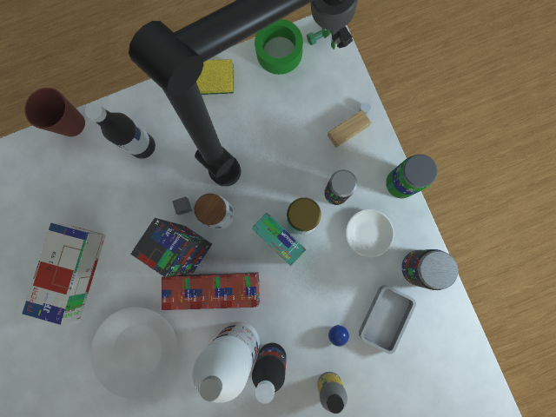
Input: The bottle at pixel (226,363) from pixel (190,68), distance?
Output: Around 42.9 cm
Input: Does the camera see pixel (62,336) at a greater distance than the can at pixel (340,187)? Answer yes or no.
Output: Yes
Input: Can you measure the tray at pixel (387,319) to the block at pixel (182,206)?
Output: Around 50.1 cm
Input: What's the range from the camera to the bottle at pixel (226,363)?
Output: Around 62.2 cm
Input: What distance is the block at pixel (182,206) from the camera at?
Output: Around 88.8 cm
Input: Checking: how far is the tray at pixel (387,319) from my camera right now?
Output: Around 87.2 cm
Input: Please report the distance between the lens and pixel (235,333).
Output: Around 76.1 cm
